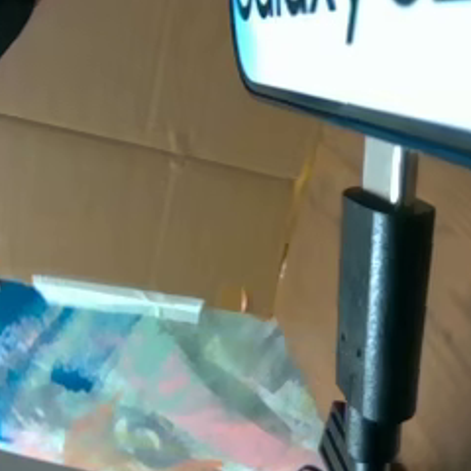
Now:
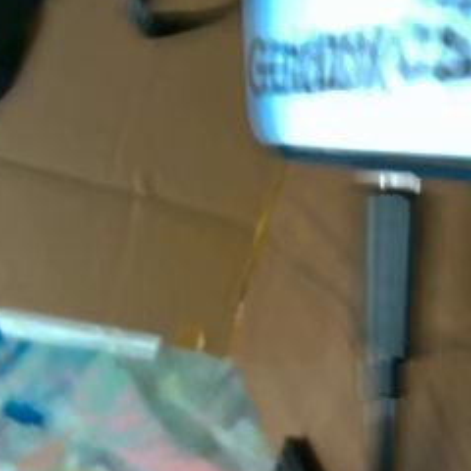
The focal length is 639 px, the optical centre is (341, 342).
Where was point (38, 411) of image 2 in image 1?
[85, 376]
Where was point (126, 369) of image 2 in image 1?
[170, 333]
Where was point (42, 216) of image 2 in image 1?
[78, 180]
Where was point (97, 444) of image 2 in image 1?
[144, 408]
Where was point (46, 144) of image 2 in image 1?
[77, 104]
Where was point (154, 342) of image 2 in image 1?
[196, 305]
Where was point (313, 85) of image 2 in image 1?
moved
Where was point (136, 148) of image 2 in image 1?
[169, 104]
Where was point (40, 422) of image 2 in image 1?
[88, 388]
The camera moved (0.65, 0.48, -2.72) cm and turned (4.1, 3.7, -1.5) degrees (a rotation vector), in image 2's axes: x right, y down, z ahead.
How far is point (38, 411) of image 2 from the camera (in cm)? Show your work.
In image 1: (85, 376)
Lens distortion: small
Without the rotation = (85, 376) rotated by (-4.1, -3.7, 1.5) degrees = (33, 416)
Parallax in x = 33 - 38 = -5 px, too small to triangulate
Depth by eye ≈ 95.6 cm
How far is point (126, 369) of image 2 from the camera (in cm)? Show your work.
In image 1: (170, 333)
Lens distortion: small
Without the rotation = (170, 333) rotated by (-4.1, -3.7, 1.5) degrees = (124, 374)
Parallax in y = 374 - 369 = 5 px, too small to triangulate
Depth by eye ≈ 98.0 cm
